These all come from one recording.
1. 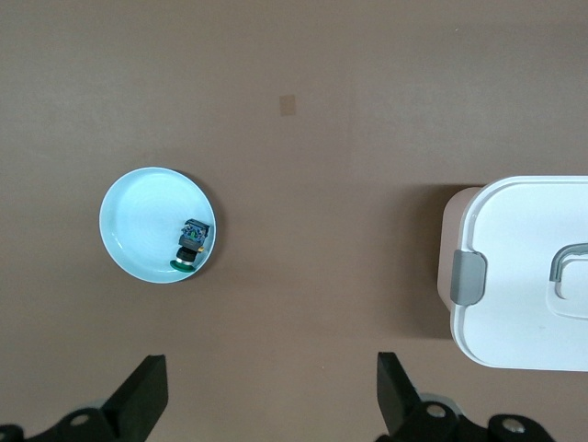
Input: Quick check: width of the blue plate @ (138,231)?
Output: The blue plate @ (138,231) has a width of 189 mm.
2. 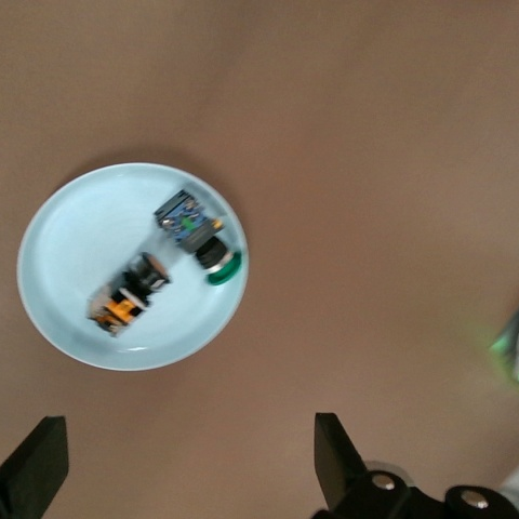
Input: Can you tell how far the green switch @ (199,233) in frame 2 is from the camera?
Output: Along the camera's viewing axis, the green switch @ (199,233) in frame 2 is 335 mm out.
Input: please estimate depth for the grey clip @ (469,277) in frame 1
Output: The distance between the lens and the grey clip @ (469,277) in frame 1 is 416 mm.
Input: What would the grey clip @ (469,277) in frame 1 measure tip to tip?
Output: The longest side of the grey clip @ (469,277) in frame 1 is approximately 66 mm.
